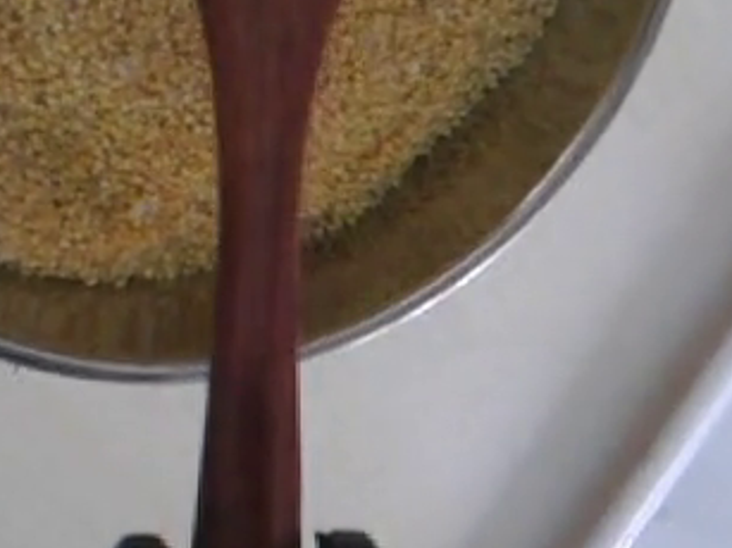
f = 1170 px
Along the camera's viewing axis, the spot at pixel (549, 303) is 269 millimeters out.
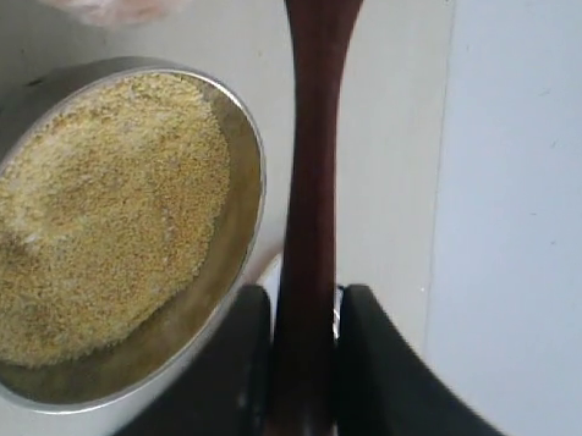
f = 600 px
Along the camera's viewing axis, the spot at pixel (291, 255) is 104 millimeters out.
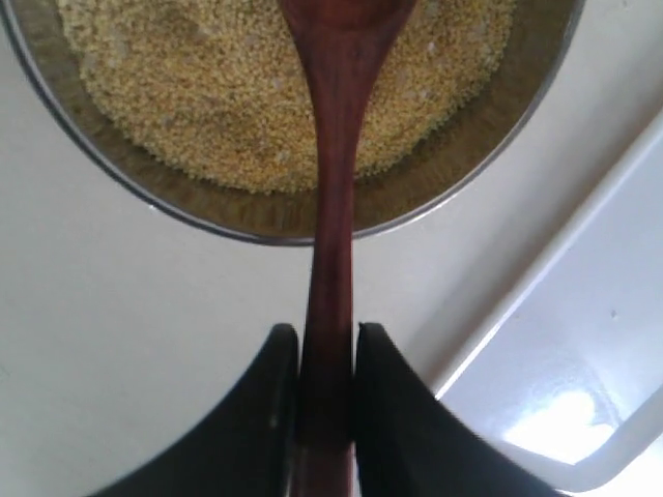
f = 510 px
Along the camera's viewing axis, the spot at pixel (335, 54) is 115 millimeters out.
